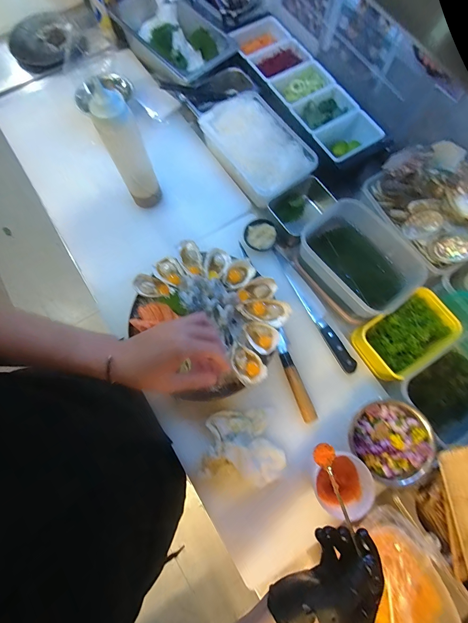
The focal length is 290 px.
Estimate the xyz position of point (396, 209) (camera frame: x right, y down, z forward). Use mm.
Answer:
(341, -214, 619)

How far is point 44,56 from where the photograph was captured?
83.9 cm

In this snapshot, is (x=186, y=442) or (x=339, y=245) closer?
(x=186, y=442)

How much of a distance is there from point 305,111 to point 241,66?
0.664 feet

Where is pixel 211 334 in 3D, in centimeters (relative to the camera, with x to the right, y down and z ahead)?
(-3.1, 3.1, 40.3)

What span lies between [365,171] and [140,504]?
2.636 ft

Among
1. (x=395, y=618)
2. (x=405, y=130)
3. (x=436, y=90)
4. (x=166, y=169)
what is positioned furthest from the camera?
(x=166, y=169)

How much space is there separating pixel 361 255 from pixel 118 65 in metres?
0.797

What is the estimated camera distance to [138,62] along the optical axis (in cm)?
77.9

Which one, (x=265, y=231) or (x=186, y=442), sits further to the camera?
(x=265, y=231)

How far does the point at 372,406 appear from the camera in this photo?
525 millimetres

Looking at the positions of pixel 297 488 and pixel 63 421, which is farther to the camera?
pixel 297 488

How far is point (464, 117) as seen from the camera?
54.9 cm

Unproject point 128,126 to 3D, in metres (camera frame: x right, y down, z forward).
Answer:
(-0.185, -0.325, 0.516)

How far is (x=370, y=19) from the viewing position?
0.598 m

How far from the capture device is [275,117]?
69.1 cm

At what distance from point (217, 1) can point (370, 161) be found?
624mm

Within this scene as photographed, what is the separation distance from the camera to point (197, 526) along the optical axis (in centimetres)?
126.7

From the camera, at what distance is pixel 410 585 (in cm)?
42.6

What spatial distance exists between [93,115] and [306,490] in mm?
732

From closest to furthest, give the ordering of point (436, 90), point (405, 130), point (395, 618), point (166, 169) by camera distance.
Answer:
point (395, 618) < point (436, 90) < point (405, 130) < point (166, 169)

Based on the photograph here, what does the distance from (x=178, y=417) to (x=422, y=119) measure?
762 mm

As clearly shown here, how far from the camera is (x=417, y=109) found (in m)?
0.593
